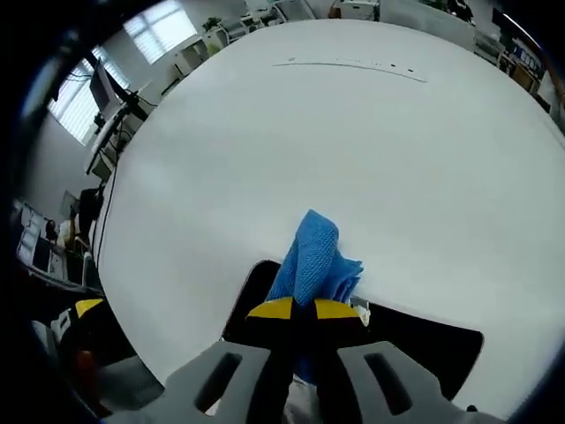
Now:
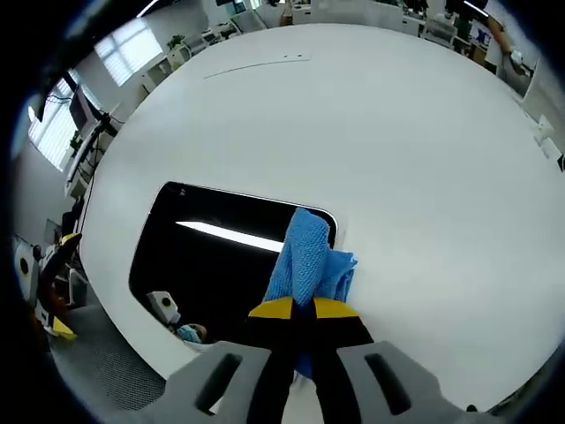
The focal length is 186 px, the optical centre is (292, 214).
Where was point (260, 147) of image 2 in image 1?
[423, 235]
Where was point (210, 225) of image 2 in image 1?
hidden
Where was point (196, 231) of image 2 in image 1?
hidden
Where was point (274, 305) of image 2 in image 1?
on the gripper
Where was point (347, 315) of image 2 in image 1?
on the gripper
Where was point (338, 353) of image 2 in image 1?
on the gripper
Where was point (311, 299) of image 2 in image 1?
on the gripper
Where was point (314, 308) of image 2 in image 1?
on the gripper
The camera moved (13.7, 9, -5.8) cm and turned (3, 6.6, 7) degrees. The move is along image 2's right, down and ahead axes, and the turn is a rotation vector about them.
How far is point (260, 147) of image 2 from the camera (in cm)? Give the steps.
Same point in image 1: (423, 235)
Lens distortion: too large to triangulate
Depth by eye ≈ 20.2 cm
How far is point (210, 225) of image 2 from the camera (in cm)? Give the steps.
Same point in image 1: hidden, so can't triangulate
Depth by eye ≈ 16.6 cm
